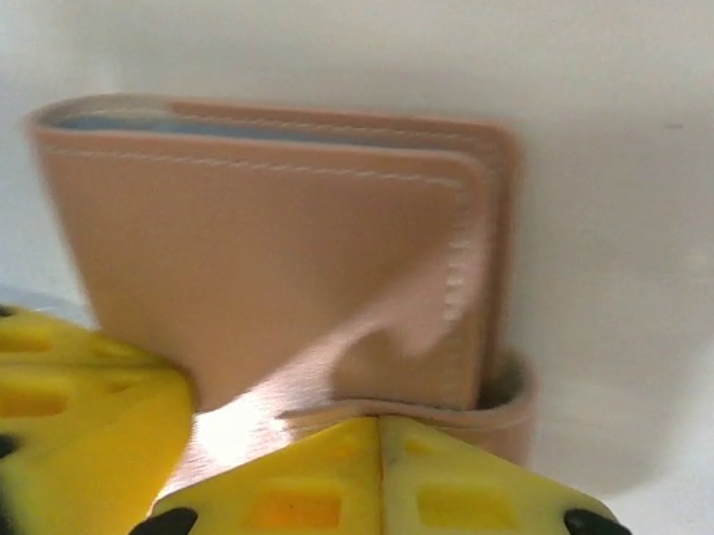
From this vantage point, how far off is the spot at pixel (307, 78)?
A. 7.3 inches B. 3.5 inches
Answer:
B
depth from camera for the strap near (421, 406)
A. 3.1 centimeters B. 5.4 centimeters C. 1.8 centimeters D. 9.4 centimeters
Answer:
D
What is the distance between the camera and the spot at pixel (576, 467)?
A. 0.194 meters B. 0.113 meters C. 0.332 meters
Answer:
B
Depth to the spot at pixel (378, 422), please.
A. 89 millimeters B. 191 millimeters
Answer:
A
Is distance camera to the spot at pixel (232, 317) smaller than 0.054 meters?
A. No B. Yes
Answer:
A
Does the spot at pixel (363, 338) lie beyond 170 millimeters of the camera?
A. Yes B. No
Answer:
B
